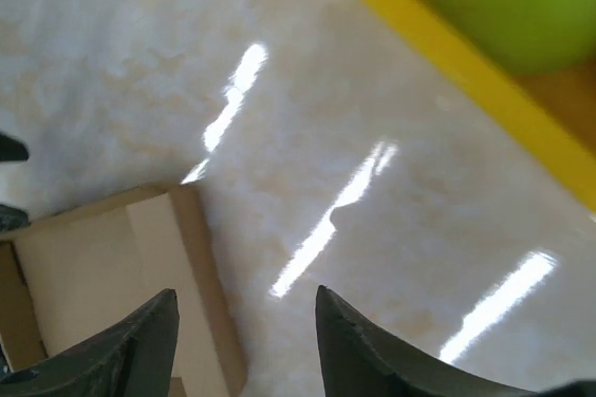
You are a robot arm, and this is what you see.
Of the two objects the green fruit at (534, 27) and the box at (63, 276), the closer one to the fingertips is the green fruit.
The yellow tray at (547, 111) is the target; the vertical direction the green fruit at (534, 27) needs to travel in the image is down.
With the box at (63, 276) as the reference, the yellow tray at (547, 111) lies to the right in the picture.
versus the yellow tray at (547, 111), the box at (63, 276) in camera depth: farther
